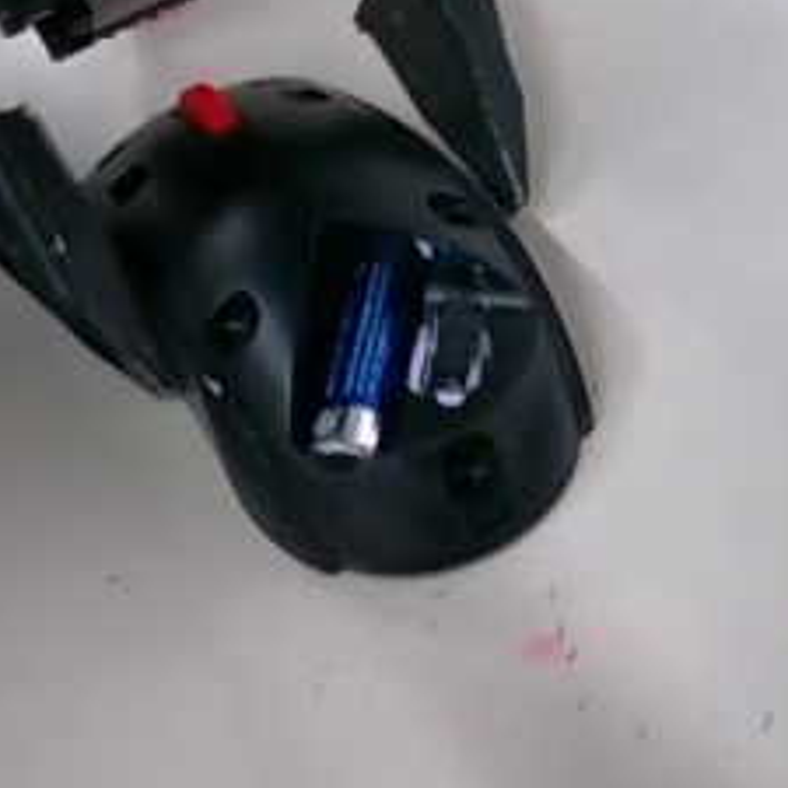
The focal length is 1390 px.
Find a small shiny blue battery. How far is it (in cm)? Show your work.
Position in the image: (365, 358)
Edge pixels: (341, 456), (398, 239)
Size in the image = √((398 - 341)² + (456 - 239)²) = 224 px
Physical size ≈ 3.6 cm
Distance from the camera = focal length · physical size / size in the image = 1390 · 3.6 / 224 = 22.3 cm
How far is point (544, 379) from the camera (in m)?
0.210
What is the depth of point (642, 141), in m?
0.255
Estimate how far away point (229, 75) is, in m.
0.284
